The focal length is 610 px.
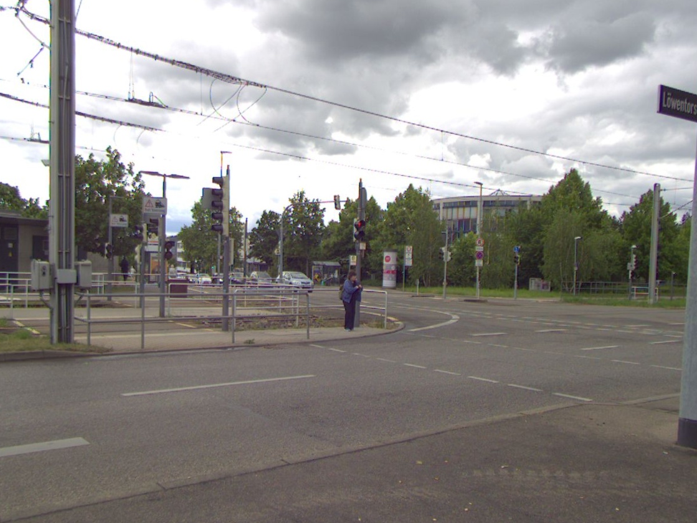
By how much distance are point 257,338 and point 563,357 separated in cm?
568

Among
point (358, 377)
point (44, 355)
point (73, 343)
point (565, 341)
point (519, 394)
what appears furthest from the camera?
point (565, 341)

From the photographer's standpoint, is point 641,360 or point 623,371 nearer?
point 623,371

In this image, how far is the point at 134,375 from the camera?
26.3 feet

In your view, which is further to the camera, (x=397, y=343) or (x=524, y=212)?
(x=524, y=212)

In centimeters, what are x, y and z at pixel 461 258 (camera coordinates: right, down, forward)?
(1252, -34, 7223)

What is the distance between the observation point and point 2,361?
851 centimetres

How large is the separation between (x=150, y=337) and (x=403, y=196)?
66.7m

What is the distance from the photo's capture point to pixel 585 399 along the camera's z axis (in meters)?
7.22

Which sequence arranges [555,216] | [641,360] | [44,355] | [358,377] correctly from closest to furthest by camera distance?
[358,377] → [44,355] → [641,360] → [555,216]

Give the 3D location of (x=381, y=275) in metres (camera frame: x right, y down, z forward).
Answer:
(3.32, 1.48, 66.83)

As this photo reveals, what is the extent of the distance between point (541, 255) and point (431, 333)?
152 ft

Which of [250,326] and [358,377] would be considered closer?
[358,377]

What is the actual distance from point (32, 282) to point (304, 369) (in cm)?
518

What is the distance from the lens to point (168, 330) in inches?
539

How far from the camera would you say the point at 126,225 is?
1157 inches

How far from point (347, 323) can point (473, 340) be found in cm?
358

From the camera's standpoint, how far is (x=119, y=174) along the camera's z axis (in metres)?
33.3

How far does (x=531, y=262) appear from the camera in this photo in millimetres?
68875

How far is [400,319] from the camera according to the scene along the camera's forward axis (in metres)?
19.1

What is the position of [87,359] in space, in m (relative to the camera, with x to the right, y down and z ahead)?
(-4.03, 1.47, 8.98)

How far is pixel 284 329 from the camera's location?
569 inches

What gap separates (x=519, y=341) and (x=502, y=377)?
17.1ft
